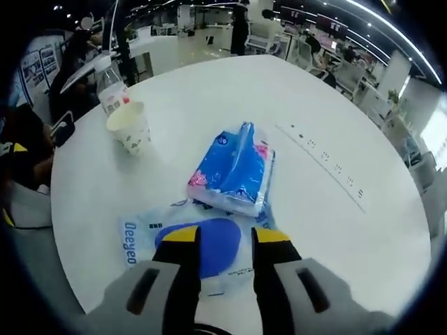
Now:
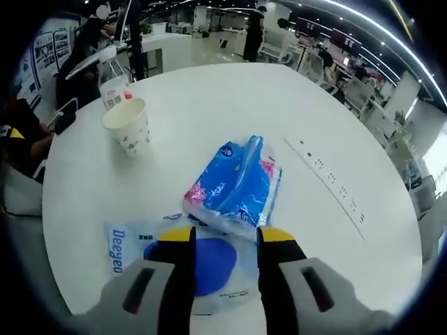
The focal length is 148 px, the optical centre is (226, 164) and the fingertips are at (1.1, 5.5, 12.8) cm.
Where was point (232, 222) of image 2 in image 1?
[233, 200]
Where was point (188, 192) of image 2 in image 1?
[190, 180]
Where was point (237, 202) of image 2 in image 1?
[235, 183]
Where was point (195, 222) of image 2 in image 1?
[200, 207]
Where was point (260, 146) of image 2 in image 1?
[251, 132]
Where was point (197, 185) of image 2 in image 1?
[198, 173]
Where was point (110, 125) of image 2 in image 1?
[113, 128]
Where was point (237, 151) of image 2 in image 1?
[231, 138]
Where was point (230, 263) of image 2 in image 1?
[236, 240]
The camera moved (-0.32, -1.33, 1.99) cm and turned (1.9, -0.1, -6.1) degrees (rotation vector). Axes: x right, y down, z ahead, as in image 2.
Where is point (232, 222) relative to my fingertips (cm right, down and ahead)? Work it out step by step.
Same point in image 1: (233, 200)
Lens distortion: too large to triangulate
Estimated depth ≈ 14.4 cm
Right of the camera ≈ 0.6 cm
Down from the camera ≈ 6.1 cm
From the fingertips = (right, down, depth) − fingertips = (0.6, 6.1, 14.4) − (1.1, 5.5, 12.8) = (-0.5, 0.6, 1.6) cm
Between the fingers? no
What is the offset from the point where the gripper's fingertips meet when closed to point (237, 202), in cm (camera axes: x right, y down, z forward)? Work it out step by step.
Same point in image 1: (235, 183)
Lens distortion: too large to triangulate
Estimated depth ≈ 15.9 cm
Right of the camera = (x − centre x) × depth ÷ focal length = (237 − 226) × 15.9 ÷ 148 = 1.2 cm
Down from the camera = (y − centre y) × depth ÷ focal length = (202 − 164) × 15.9 ÷ 148 = 4.1 cm
From the fingertips = (right, down, depth) − fingertips = (1.2, 4.1, 15.9) − (1.1, 5.5, 12.8) = (0.1, -1.4, 3.1) cm
Between the fingers? no
